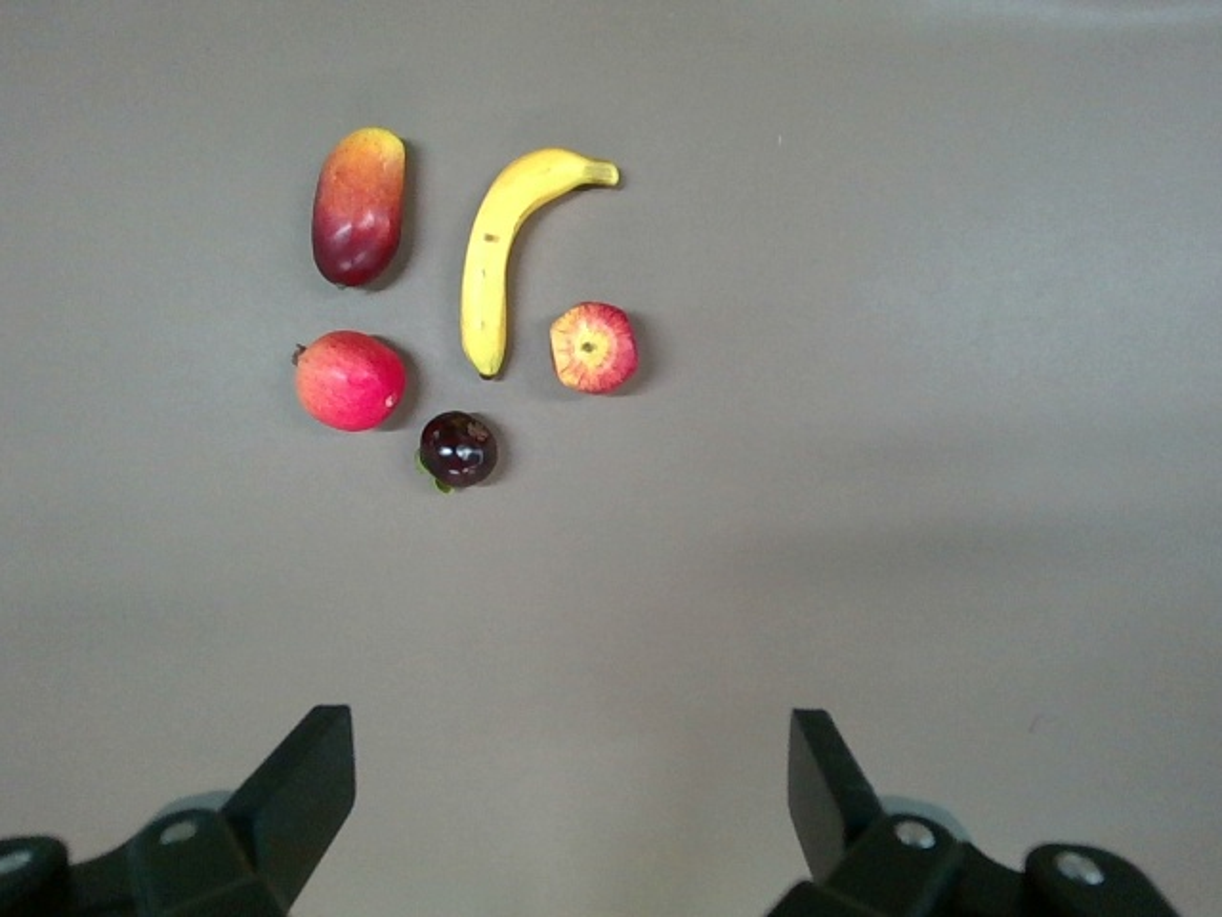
how far away is the small dark round fruit seen at (455, 453) from the camera in this shot -> 22.4 inches
please estimate depth for the banana -> 22.0 inches
open gripper how much for the small dark round fruit seen at (455, 453)? -> 2.2 inches
